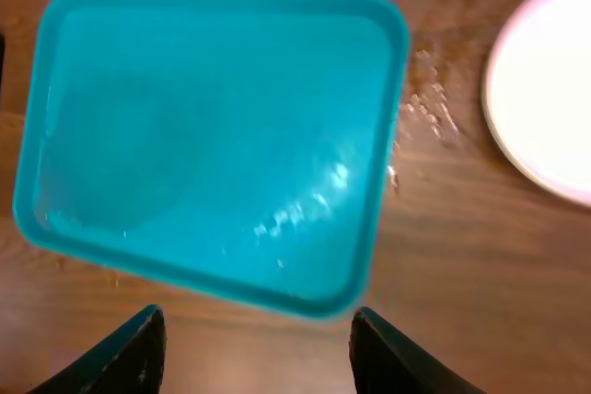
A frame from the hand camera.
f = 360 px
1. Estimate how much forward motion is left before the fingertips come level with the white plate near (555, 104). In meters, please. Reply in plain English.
Ignoring sideways offset, the white plate near (555, 104) is ahead of the fingertips along the tool axis by 0.214 m.
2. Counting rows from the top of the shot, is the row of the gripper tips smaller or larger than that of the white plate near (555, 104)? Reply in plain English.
The row number is larger for the gripper tips.
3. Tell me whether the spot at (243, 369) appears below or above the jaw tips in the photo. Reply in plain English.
The spot at (243, 369) appears below the jaw tips in the photo.
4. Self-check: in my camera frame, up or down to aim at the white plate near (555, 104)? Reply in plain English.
For pointing at the white plate near (555, 104), the required shift in the wrist image is up.
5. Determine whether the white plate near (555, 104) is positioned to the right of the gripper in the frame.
yes
